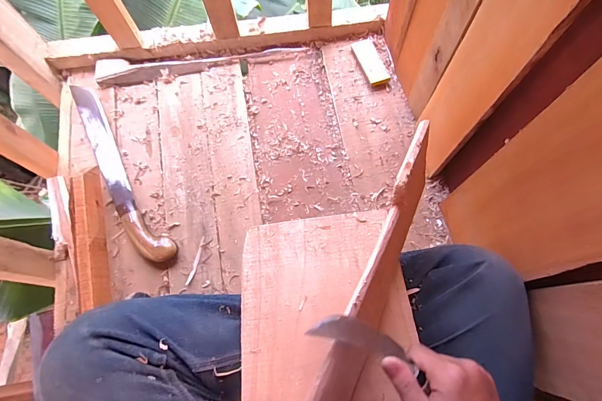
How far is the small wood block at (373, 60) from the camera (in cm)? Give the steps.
Opposite edges: (358, 41), (382, 85)
Physical size: about 11.1 cm
Apparent size = sqrt((382 - 358)^2 + (85 - 41)^2) = 50 px
Focal length: about 340 px
Distance = focal length * physical size / apparent size = 340 * 11.1 / 50 = 75.5 cm
